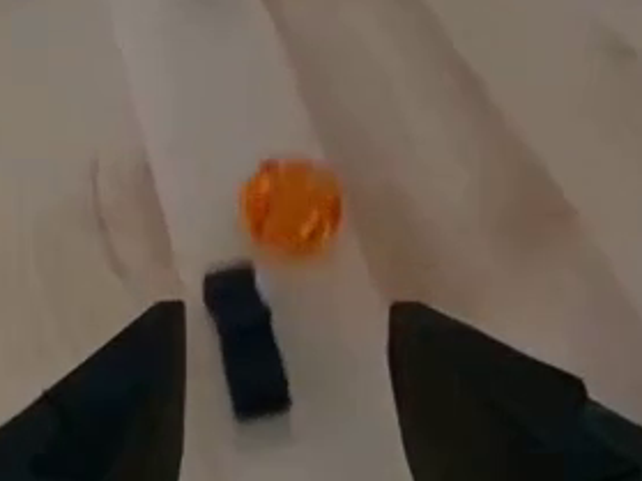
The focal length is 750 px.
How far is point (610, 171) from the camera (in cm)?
18.1
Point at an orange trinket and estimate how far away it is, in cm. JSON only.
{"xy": [288, 205], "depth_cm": 17.3}
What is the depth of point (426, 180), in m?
0.18
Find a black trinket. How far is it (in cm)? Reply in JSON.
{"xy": [245, 344], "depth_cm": 15.2}
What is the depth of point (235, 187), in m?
0.18
